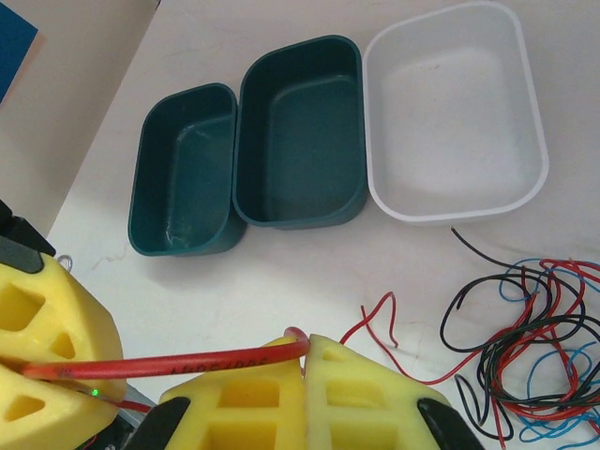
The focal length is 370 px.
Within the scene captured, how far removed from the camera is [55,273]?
0.095 meters

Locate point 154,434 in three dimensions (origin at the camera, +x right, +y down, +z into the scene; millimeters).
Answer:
(-22, 31, 55)

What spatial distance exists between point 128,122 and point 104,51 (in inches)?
7.62

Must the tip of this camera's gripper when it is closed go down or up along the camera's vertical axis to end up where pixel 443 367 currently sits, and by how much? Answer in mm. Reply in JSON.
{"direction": "down", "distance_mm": 110}

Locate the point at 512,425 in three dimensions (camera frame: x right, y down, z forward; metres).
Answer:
(0.197, 0.184, 0.335)

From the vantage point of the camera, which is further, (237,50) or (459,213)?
(237,50)

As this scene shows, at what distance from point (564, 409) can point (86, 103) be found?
0.869m

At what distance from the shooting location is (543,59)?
415mm

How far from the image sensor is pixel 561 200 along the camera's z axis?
1.214 feet

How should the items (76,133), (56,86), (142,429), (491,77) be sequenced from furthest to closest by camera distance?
(76,133), (56,86), (491,77), (142,429)

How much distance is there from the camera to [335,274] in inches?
17.35

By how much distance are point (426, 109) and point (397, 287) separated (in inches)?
8.65

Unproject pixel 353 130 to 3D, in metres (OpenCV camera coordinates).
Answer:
(0.072, -0.123, 0.479)

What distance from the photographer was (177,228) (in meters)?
0.551

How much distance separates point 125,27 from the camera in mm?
758

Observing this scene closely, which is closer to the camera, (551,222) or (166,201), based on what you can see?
(551,222)

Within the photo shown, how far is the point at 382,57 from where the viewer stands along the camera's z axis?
1.479ft

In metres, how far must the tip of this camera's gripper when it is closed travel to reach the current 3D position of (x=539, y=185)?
0.320

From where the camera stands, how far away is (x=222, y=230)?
44.1 cm

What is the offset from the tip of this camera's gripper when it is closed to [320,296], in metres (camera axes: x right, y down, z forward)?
(0.025, 0.052, 0.346)

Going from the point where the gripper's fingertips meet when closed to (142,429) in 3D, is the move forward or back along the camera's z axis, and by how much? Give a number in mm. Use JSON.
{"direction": "back", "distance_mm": 38}

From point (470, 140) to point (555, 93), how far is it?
0.100 metres

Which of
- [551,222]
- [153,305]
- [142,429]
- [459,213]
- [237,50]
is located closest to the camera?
[142,429]

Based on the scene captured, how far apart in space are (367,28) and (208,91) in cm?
24.2

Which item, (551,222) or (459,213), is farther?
(551,222)

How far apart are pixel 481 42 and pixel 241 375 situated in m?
0.487

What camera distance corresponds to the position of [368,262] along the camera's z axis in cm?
42.9
